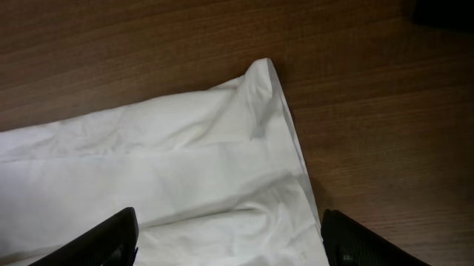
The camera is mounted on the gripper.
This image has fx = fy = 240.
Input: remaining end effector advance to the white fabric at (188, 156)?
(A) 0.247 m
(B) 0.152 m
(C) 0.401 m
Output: (B) 0.152 m
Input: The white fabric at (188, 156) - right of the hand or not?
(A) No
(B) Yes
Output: (A) No
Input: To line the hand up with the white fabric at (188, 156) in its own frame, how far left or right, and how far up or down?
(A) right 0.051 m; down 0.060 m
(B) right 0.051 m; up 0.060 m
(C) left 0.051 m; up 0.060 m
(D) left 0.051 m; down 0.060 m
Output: (D) left 0.051 m; down 0.060 m
